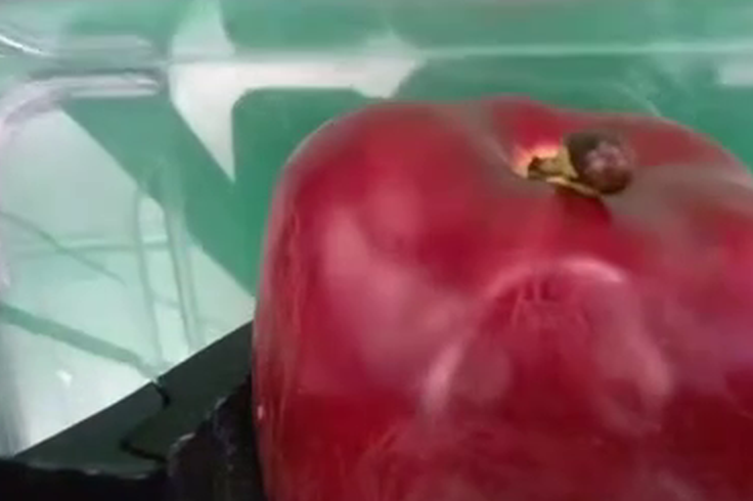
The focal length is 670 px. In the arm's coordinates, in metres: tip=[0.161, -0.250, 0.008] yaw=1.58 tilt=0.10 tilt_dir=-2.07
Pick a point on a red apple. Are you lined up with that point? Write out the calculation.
Red apple: at (555, 348)
Where the gripper would land: (499, 328)
Error right in the image ≈ 0.005 m
Error up in the image ≈ 0.021 m (measured in the arm's xy plane; from this camera angle, the point appears below the landing spot)
Image right, in the arm's axes = (cos(yaw), sin(yaw)) = (cos(1.58), sin(1.58)) = (-0.009, 1.000)
Image up, in the arm's axes = (-sin(yaw), cos(yaw)) = (-1.000, -0.009)
Move = error right · image right + error up · image up = 0.005 · (-0.009, 1.000) + 0.021 · (-1.000, -0.009) = (-0.021, 0.005) m
New position = tip + move = (0.161, -0.250) + (-0.021, 0.005) = (0.140, -0.245) m
Distance to move = √((-0.021)² + 0.005²) = 0.022 m
Lined up (within 0.02 m)? 0.022 ≥ 0.02, so no
